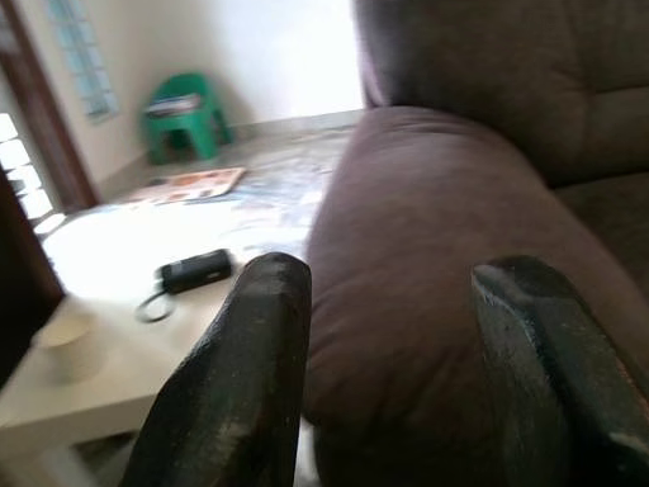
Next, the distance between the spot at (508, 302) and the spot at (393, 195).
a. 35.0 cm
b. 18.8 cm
a

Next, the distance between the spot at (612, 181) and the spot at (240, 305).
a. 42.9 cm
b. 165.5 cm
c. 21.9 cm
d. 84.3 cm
d

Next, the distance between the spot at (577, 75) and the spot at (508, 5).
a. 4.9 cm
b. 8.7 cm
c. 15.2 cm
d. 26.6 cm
c

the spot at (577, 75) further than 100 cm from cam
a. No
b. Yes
a

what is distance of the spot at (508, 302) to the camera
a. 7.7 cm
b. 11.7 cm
a

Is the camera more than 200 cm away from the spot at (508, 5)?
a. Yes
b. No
b

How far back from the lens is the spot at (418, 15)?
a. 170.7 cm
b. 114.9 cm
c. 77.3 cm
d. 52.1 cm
c

